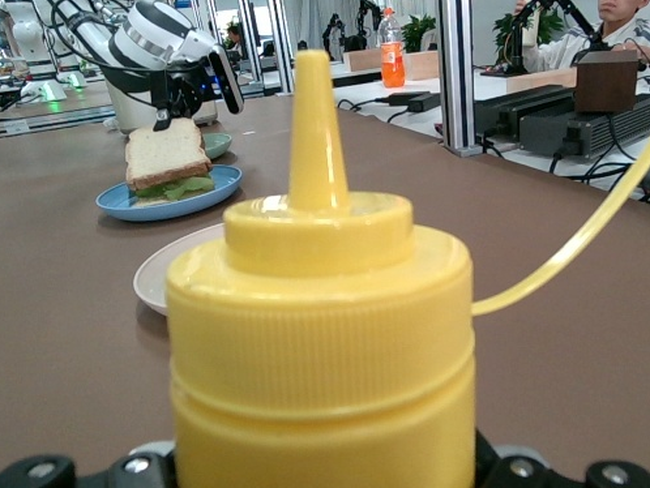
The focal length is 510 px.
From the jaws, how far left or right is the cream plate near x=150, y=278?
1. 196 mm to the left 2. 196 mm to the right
1
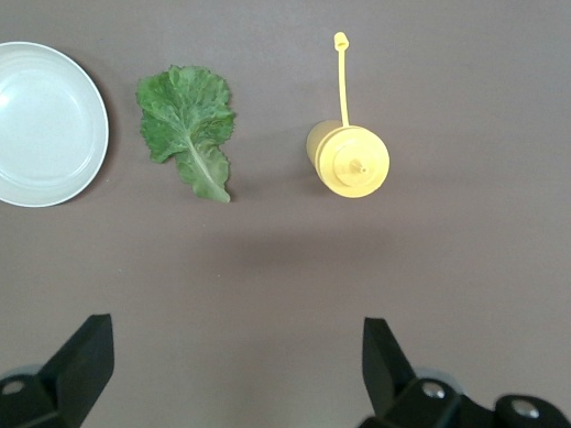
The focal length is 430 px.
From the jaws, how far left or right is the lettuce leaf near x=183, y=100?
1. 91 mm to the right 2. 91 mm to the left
2
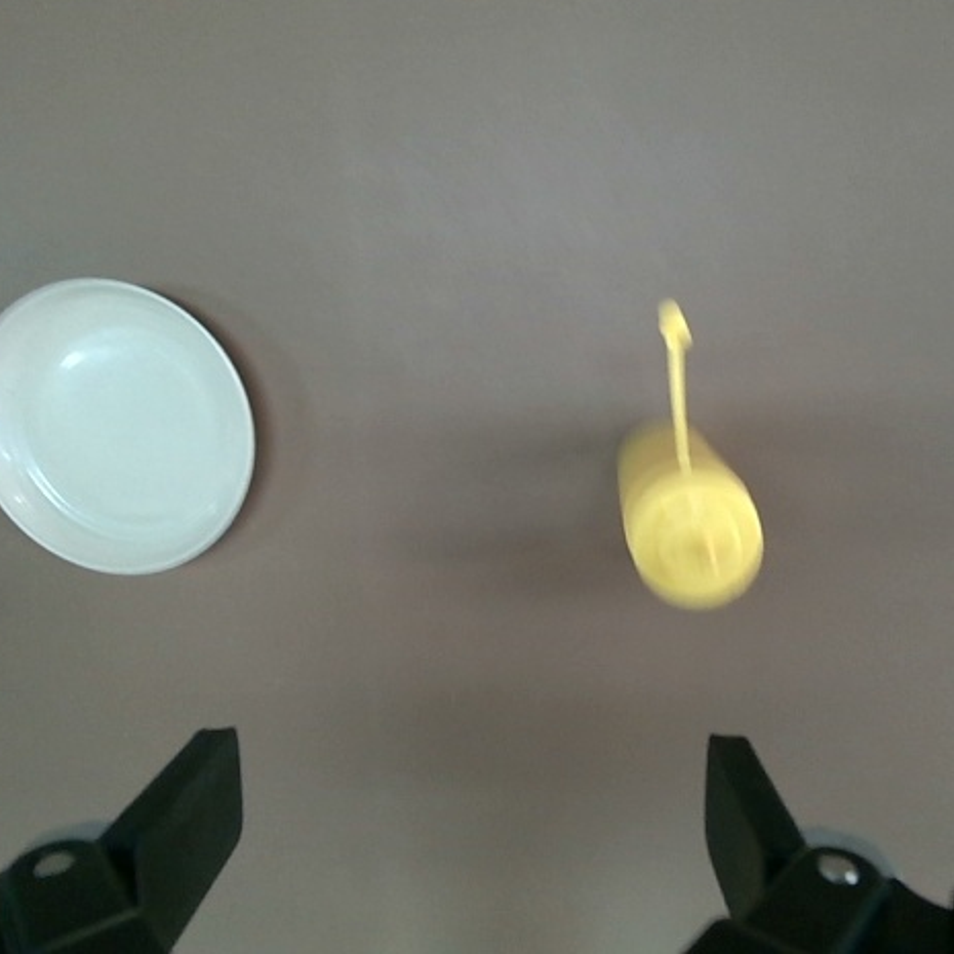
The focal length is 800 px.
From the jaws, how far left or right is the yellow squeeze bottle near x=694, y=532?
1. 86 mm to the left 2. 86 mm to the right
2
